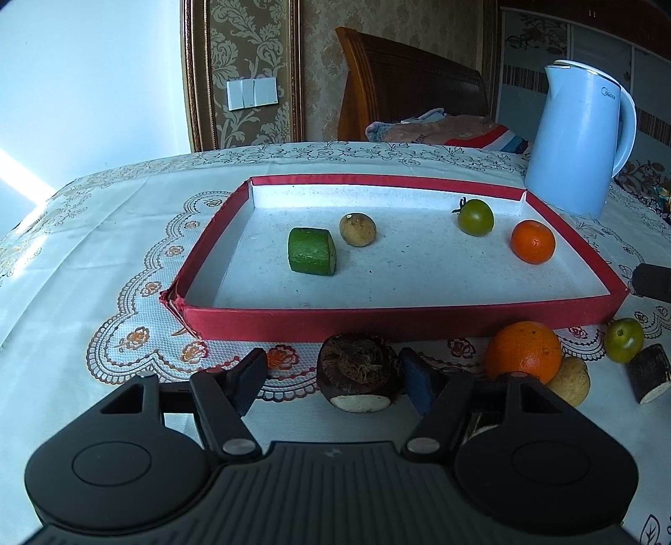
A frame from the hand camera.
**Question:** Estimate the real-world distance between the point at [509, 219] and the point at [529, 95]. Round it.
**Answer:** approximately 139 inches

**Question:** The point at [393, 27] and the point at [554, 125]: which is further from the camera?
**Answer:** the point at [393, 27]

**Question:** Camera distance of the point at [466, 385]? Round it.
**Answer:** approximately 3 inches

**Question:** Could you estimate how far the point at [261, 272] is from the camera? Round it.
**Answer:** approximately 9 inches

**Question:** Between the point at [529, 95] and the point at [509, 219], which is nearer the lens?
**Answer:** the point at [509, 219]

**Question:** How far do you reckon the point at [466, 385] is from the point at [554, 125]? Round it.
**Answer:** approximately 18 inches

